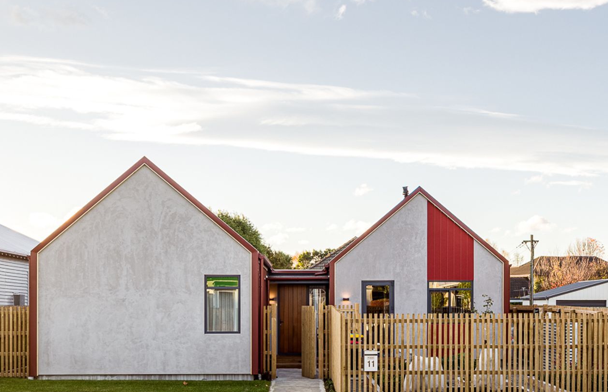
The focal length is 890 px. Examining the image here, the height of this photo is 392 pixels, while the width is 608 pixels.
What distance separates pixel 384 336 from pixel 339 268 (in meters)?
8.06

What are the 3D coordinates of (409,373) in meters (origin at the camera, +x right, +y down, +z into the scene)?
(2.09, 3.53, 17.90)

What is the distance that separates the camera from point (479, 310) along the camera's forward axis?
87.2ft

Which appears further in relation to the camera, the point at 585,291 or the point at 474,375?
the point at 585,291

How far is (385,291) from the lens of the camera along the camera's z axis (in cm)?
2643

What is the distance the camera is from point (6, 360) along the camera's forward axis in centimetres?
2373

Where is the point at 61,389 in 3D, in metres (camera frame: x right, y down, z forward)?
(-5.51, 4.38, 20.10)

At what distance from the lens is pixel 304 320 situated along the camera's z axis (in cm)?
2544

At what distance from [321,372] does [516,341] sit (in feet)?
18.9

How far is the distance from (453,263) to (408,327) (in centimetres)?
859

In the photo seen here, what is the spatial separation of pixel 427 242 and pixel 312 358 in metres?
5.36

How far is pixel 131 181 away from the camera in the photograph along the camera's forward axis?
22.9 m

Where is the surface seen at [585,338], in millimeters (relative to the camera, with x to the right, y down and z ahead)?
(5627, 2855, 18149)

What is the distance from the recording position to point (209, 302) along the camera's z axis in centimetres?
2286

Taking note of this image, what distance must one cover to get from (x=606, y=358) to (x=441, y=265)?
855cm

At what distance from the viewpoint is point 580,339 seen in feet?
59.6

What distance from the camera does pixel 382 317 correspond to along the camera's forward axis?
18186 mm

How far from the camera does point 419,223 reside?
26347 millimetres

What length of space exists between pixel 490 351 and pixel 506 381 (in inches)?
27.6
